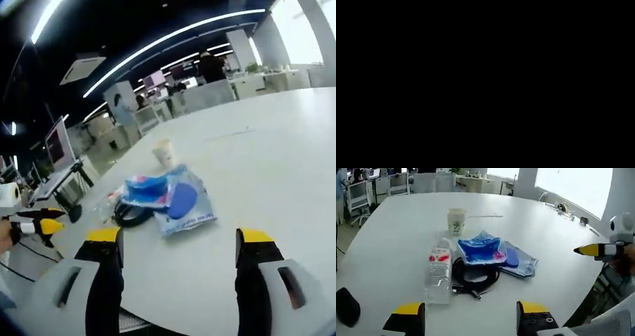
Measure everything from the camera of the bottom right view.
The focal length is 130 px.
The paper cup seen at 455,221 sits 41.2 cm from the camera.
Lengthwise, the paper cup seen at 455,221 comes in at around 9.9 cm.
The breadth of the paper cup seen at 455,221 is about 5.7 cm.
The distance from the camera to the round white table seen at 394,230 is 42.8 cm.
